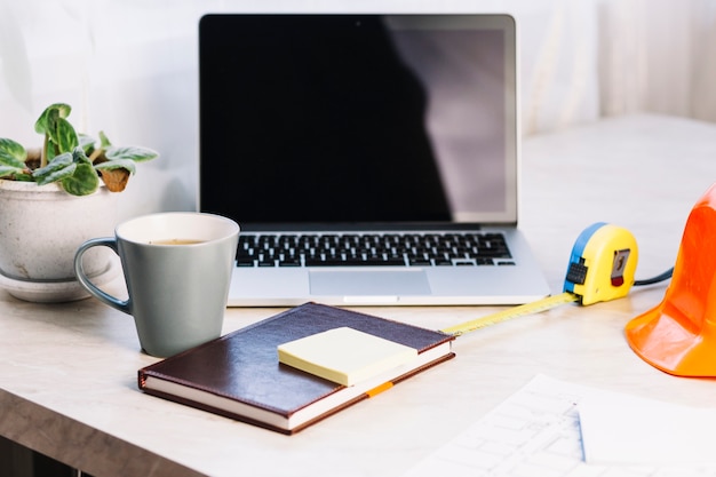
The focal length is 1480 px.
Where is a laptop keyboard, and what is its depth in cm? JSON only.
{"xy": [374, 251], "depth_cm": 136.3}
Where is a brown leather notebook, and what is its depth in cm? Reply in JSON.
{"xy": [276, 383], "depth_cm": 106.3}
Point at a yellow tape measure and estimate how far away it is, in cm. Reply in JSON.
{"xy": [583, 275], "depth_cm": 125.7}
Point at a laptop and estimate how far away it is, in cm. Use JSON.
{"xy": [366, 158], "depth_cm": 144.7}
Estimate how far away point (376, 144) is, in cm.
144.9
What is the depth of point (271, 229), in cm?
142.6
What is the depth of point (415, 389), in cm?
109.5
